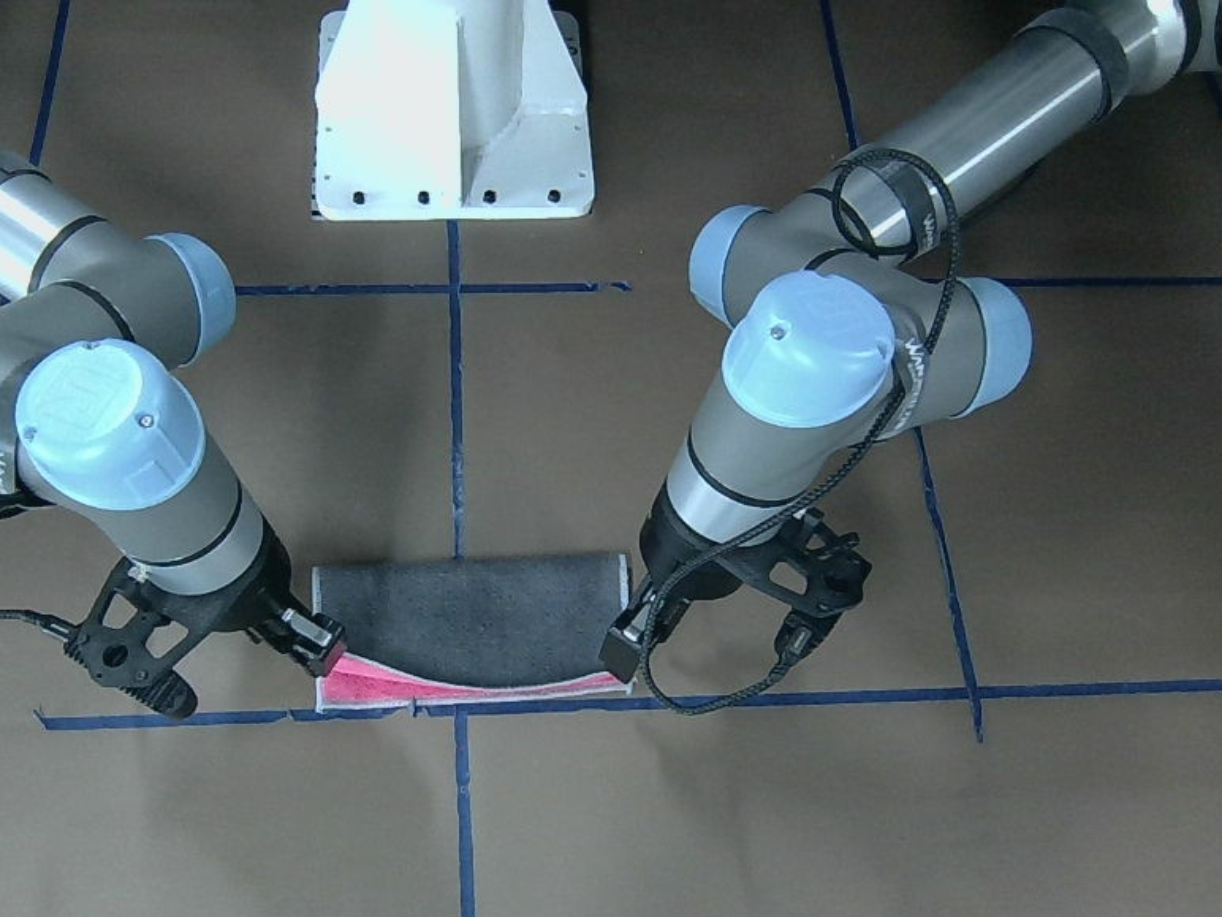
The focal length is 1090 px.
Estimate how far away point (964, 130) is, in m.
0.70
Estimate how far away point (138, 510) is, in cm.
54.1
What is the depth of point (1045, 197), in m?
1.07
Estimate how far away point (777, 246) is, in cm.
67.9
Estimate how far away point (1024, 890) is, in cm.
79.3
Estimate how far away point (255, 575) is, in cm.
64.9
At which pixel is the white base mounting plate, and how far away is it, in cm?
(425, 108), 100.7 cm
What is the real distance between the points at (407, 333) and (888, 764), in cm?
54.0
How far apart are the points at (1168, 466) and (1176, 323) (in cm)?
15.8
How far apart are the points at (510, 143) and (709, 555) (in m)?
0.59
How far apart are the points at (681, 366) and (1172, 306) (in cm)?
47.3
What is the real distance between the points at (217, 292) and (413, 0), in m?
0.39
